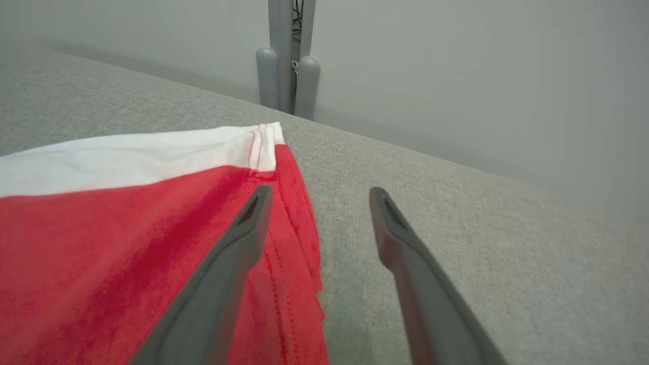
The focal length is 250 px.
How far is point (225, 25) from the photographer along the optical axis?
0.396 m

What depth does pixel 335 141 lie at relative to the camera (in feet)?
0.662

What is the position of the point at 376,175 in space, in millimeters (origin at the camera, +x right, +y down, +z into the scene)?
(40, -3, 185)

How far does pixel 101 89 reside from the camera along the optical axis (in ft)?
0.616

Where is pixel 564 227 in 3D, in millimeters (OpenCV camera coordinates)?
(195, 39, 191)

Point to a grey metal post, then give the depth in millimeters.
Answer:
(288, 56), 425 millimeters

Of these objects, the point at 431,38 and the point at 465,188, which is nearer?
the point at 465,188

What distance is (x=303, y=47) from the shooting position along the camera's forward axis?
409 mm

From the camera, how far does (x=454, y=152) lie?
19.95 inches

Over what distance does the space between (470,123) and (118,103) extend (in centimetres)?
50.2

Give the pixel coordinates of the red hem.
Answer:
[127, 228]

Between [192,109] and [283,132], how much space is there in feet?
0.248

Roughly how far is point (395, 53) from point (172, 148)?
351 mm

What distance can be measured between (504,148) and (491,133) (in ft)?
0.151

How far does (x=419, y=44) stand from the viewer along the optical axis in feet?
1.194

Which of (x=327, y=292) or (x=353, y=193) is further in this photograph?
(x=353, y=193)

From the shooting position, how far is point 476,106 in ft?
1.376

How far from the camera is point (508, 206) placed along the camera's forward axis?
0.192m

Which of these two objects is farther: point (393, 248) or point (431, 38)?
point (431, 38)
